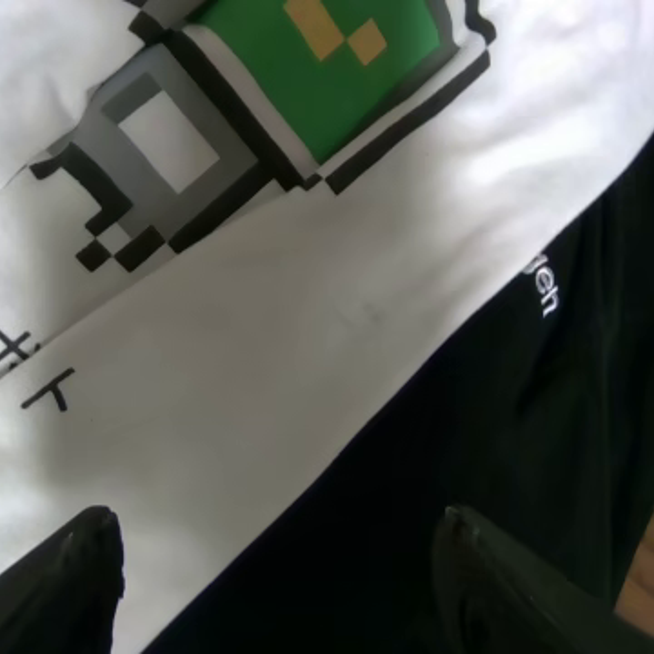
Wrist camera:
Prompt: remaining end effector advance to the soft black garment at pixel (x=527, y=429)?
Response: Roughly 3.0 in ahead of the tips.

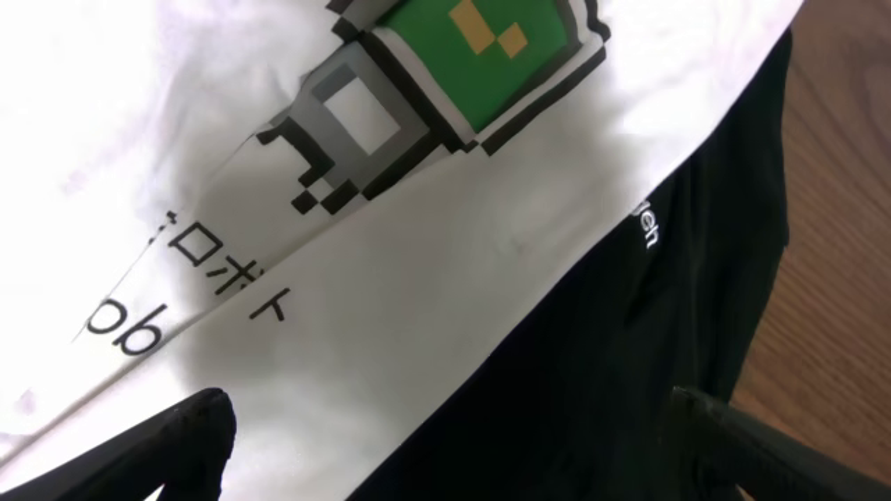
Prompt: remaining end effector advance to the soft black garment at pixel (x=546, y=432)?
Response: Roughly 2.0 in ahead of the tips.

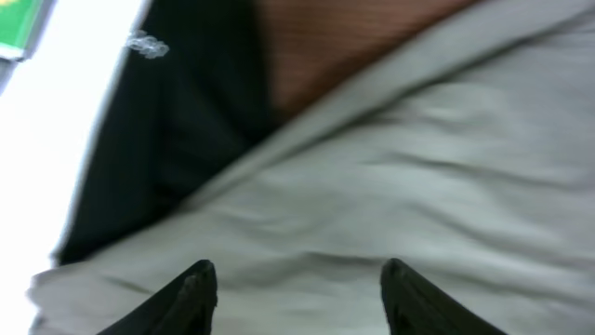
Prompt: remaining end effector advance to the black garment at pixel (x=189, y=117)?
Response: Roughly 4.8 in ahead of the tips.

